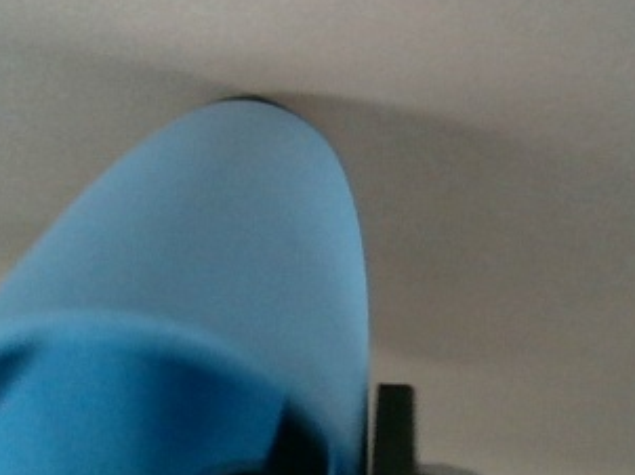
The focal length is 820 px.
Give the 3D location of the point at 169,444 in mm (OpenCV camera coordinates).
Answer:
(-33, 46, 192)

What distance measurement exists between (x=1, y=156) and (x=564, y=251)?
157mm

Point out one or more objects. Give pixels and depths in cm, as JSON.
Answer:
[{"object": "small light-blue tapered plastic cup", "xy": [167, 339], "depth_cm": 12.5}]

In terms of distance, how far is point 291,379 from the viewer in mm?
129

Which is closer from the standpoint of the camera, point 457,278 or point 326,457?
point 326,457

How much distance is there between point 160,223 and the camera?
14.9 centimetres

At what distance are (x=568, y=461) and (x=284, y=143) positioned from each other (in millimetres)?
152

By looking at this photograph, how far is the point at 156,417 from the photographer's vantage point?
0.644 ft

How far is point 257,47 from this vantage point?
202mm

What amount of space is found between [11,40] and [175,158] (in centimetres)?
6.4

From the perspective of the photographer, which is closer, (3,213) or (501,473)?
(3,213)

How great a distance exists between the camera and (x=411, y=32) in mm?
195

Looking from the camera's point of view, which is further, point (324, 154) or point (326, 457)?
point (324, 154)

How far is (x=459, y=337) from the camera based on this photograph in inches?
9.70

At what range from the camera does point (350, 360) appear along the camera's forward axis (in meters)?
0.150

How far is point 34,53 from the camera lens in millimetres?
210

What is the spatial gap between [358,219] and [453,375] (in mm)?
63

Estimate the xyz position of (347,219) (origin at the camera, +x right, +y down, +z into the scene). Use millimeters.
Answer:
(8, -5, 199)
